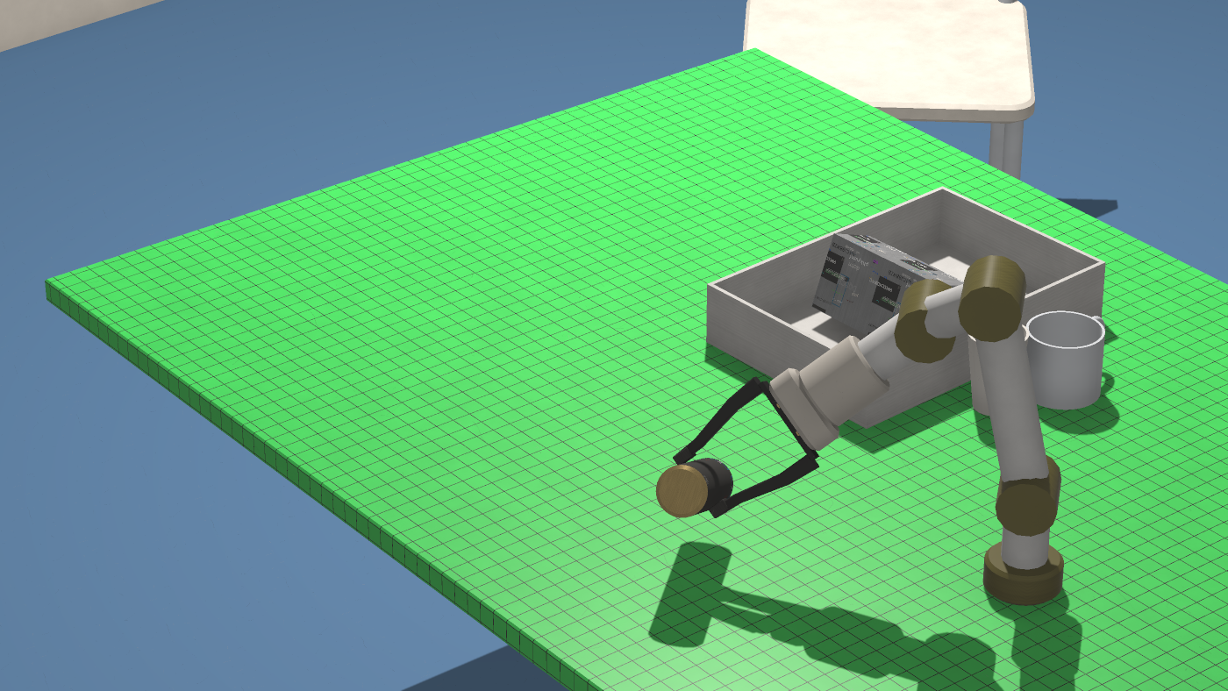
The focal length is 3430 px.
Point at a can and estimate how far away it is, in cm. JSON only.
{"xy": [694, 487], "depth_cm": 341.3}
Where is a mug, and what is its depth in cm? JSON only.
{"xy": [1066, 359], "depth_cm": 374.9}
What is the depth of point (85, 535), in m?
4.895
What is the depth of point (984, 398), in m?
3.758
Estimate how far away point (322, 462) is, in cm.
368.3
